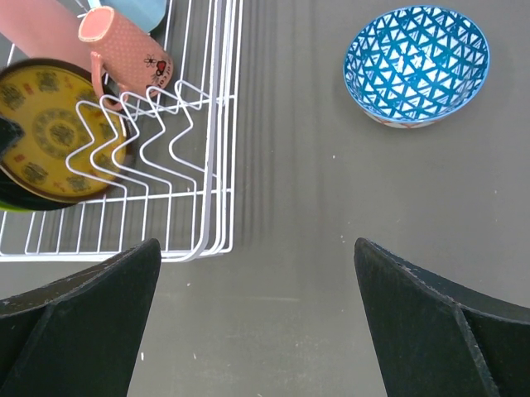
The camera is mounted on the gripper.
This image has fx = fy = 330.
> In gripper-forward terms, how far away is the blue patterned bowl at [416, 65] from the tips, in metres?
0.231 m
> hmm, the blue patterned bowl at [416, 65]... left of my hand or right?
right
